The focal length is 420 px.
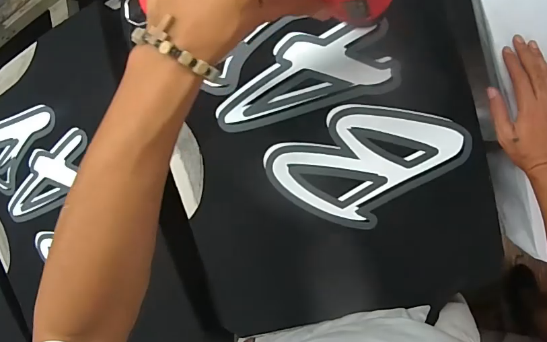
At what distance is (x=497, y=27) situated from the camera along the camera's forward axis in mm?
445

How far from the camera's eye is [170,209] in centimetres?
58.0

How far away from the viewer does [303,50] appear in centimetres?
50.7

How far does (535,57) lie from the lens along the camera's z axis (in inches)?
16.58

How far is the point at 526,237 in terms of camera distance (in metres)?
0.500

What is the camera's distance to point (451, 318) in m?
0.512

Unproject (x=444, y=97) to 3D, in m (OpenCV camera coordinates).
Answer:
(0.207, -0.095, 0.477)

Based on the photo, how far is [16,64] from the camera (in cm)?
59.3

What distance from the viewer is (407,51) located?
480 mm

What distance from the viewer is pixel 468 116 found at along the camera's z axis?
47.5cm

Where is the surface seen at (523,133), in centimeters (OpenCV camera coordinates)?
(28.7, -5.1, 41.8)

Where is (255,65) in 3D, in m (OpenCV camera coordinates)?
(-0.025, -0.135, 0.521)
